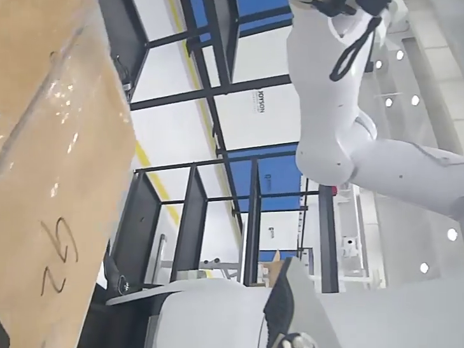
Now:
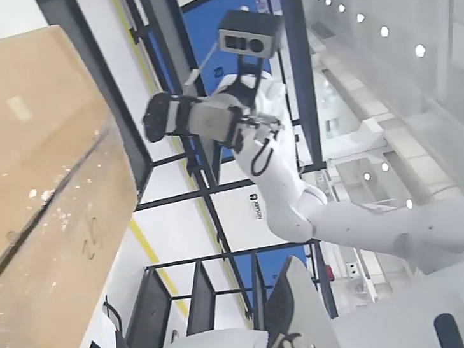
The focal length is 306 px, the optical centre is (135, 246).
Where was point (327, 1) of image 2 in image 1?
out of view
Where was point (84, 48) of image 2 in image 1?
out of view
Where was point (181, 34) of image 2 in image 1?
out of view
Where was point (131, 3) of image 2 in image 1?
out of view
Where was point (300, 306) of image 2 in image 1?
on the gripper
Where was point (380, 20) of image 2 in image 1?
out of view
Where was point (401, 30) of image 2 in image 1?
out of view
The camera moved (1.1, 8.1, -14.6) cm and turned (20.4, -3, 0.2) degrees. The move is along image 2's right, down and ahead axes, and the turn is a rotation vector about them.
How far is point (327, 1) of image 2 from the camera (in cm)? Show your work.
Same point in image 1: out of view, so can't triangulate
Depth by eye ≈ 419.8 cm
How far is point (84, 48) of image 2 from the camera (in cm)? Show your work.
Same point in image 1: out of view, so can't triangulate
Depth by eye ≈ 110.0 cm
